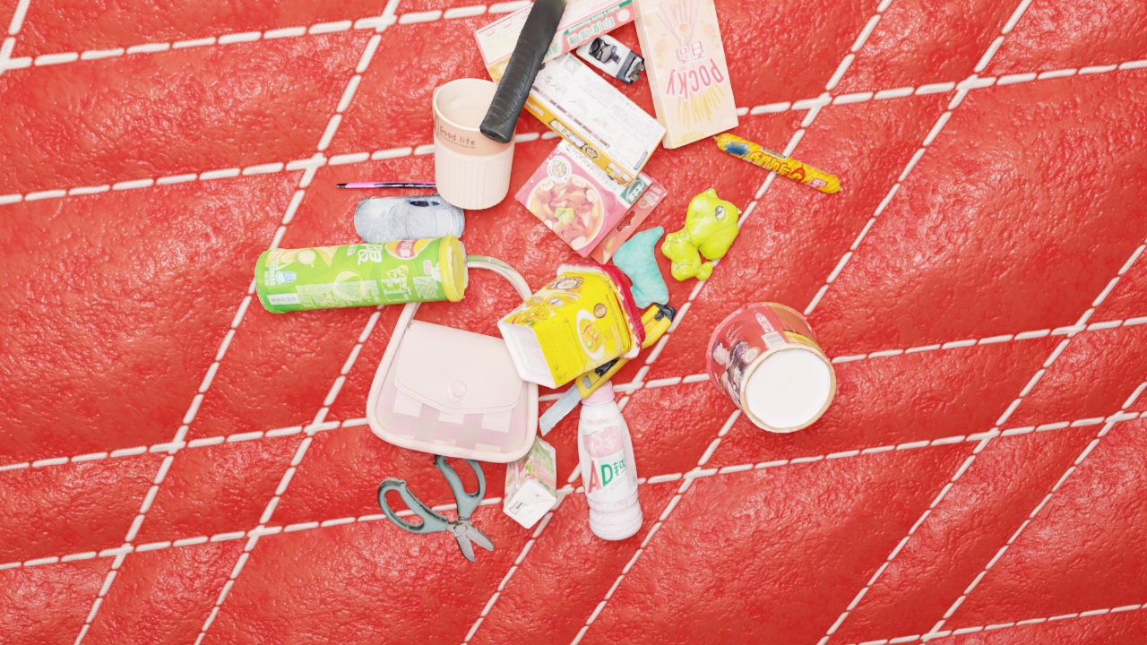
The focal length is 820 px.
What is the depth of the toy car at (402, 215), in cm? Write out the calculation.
Opposite edges: (353, 221), (463, 215)
Actual size ≈ 12.1 cm
Apparent size = √((463 - 353)² + (221 - 215)²) = 110 px
Depth = focal length × actual size / apparent size = 820 × 12.1 / 110 = 90.2 cm
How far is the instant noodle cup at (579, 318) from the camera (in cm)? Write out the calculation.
Opposite edges: (507, 347), (632, 296)
Actual size ≈ 14.7 cm
Apparent size = √((632 - 507)² + (347 - 296)²) = 135 px
Depth = focal length × actual size / apparent size = 820 × 14.7 / 135 = 89.3 cm
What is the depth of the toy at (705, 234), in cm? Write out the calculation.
Opposite edges: (728, 201), (674, 278)
Actual size ≈ 10.6 cm
Apparent size = √((728 - 674)² + (278 - 201)²) = 94 px
Depth = focal length × actual size / apparent size = 820 × 10.6 / 94 = 92.5 cm
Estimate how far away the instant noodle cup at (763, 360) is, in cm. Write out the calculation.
Opposite edges: (728, 316), (822, 415)
Actual size ≈ 15.9 cm
Apparent size = √((822 - 728)² + (415 - 316)²) = 137 px
Depth = focal length × actual size / apparent size = 820 × 15.9 / 137 = 95.2 cm
